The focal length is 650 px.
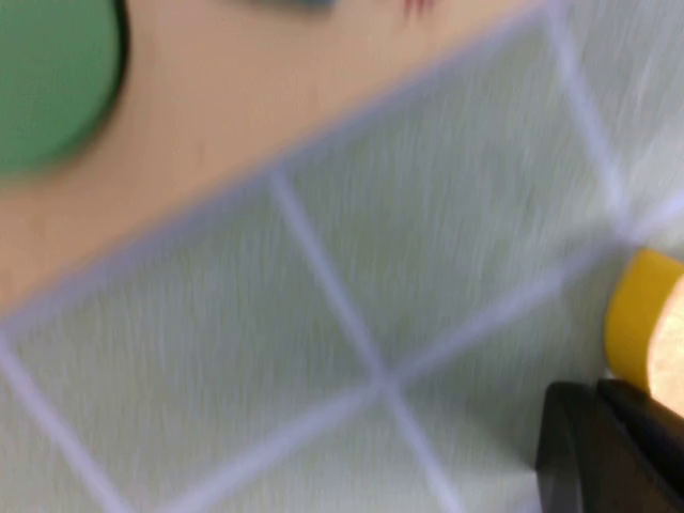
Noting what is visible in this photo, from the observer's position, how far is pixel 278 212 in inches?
4.12

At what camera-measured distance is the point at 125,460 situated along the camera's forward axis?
110mm

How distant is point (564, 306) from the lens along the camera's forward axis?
0.389 feet

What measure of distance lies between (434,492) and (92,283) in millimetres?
72

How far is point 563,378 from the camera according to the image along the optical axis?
0.123 metres

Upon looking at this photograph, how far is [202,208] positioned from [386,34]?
3.8cm

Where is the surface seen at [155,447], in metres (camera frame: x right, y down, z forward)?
(-0.032, 0.031, 0.111)

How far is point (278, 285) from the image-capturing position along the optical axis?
108 mm

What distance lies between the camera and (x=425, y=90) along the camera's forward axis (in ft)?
0.340

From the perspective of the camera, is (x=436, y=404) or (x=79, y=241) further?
(x=436, y=404)

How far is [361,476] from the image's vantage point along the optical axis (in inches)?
4.71

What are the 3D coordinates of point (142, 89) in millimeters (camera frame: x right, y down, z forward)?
(-28, -24, 91)

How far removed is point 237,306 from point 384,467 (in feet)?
0.136

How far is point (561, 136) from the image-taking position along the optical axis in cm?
11.0

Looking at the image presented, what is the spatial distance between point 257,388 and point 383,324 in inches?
0.96

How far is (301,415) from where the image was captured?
0.114 metres

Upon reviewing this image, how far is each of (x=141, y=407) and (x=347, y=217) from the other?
0.153ft

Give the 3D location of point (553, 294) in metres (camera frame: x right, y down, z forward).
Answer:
(0.038, 0.006, 0.118)

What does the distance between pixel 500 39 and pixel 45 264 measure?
0.077 m

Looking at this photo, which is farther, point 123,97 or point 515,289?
point 515,289
